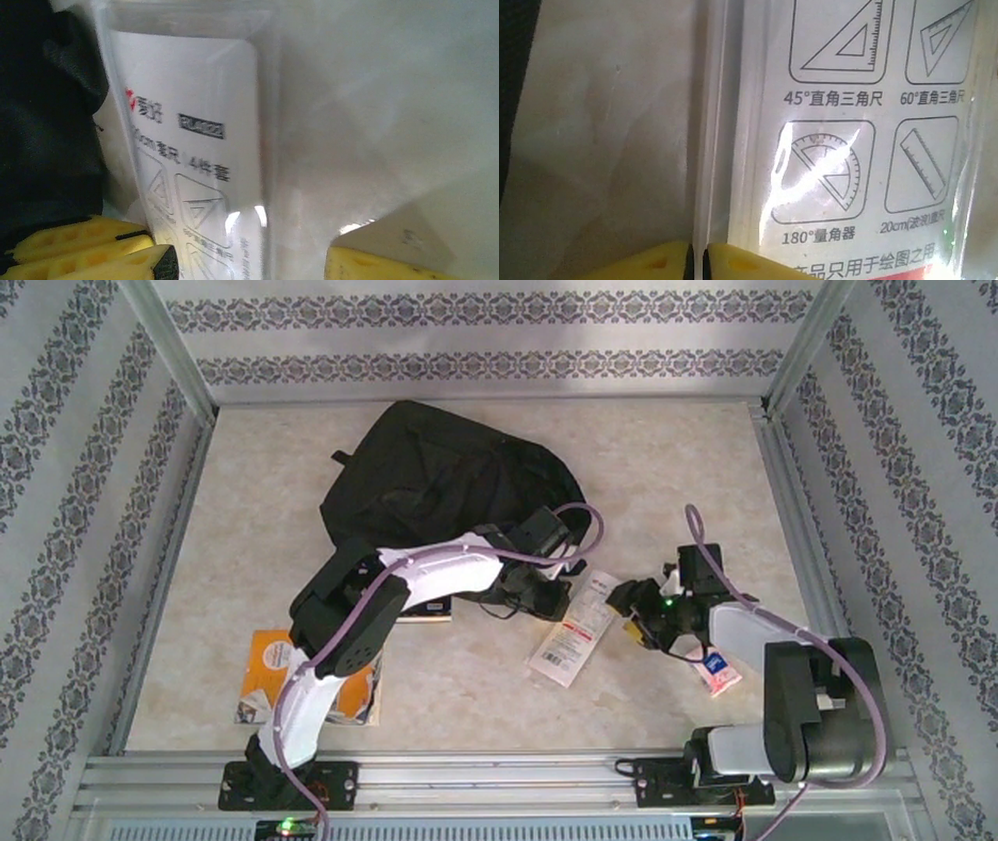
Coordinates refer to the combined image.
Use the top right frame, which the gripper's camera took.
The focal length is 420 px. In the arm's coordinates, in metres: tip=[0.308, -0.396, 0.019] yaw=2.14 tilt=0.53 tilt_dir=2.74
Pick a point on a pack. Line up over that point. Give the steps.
Pack: pixel (864, 64)
Spot straight below the gripper: (695, 258)
Gap right in the picture ≈ 0.035 m
Gap up in the picture ≈ 0.044 m
Picture right, in the arm's axes = (cos(yaw), sin(yaw)) = (cos(2.14), sin(2.14)) = (-0.539, 0.842)
Picture up, in the arm's axes = (-sin(yaw), cos(yaw)) = (-0.842, -0.539)
Move = gap right · picture right + gap up · picture up = 0.035 · (-0.539, 0.842) + 0.044 · (-0.842, -0.539) = (-0.056, 0.006) m
New position = tip + move = (0.308, -0.396) + (-0.056, 0.006) = (0.252, -0.390) m
Distance to move = √((-0.056)² + 0.006²) = 0.056 m
Already lined up (within 0.02 m)? 0.056 ≥ 0.02, so no
